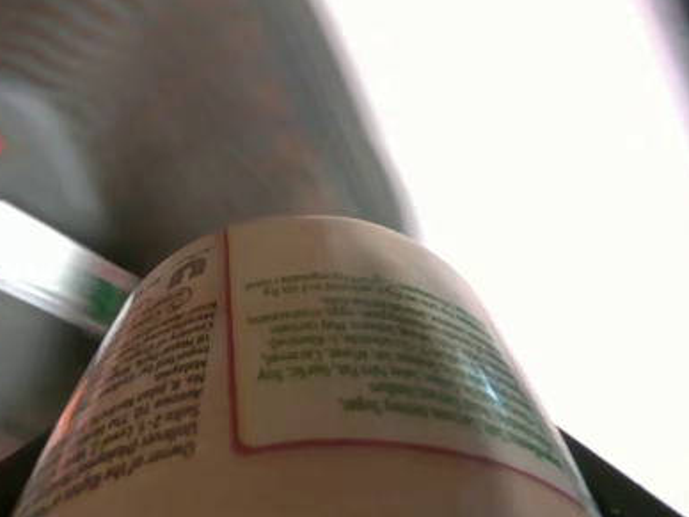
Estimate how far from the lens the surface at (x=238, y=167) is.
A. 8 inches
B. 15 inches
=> B. 15 inches
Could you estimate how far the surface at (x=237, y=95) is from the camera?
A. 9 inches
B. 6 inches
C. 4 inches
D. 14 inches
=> D. 14 inches
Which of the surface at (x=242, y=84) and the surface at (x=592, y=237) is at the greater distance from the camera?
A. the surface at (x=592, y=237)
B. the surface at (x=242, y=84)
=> A. the surface at (x=592, y=237)
